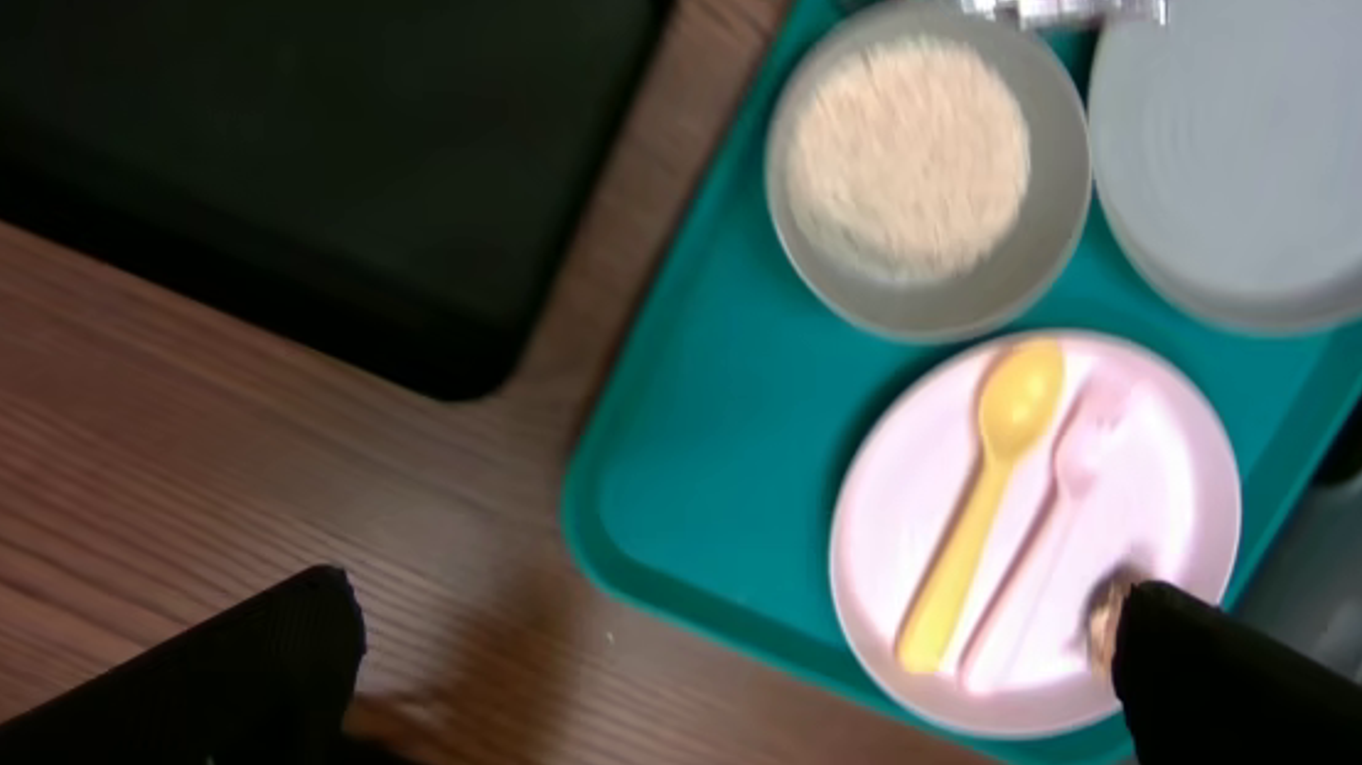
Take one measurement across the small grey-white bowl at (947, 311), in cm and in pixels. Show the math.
Real size ~ 12.1 cm
Edges: (882, 332), (972, 17)
Size in pixels = sqrt((972 - 882)**2 + (332 - 17)**2) = 328 px
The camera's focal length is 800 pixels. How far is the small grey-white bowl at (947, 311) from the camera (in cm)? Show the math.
Depth = focal length * real size / size in pixels = 800 * 12.1 / 328 = 29.5 cm
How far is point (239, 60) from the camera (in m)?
0.303
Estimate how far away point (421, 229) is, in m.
0.320
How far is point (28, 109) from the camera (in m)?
0.299
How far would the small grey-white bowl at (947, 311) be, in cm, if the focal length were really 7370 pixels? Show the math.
Depth = focal length * real size / size in pixels = 7370 * 12.1 / 328 = 271.9 cm
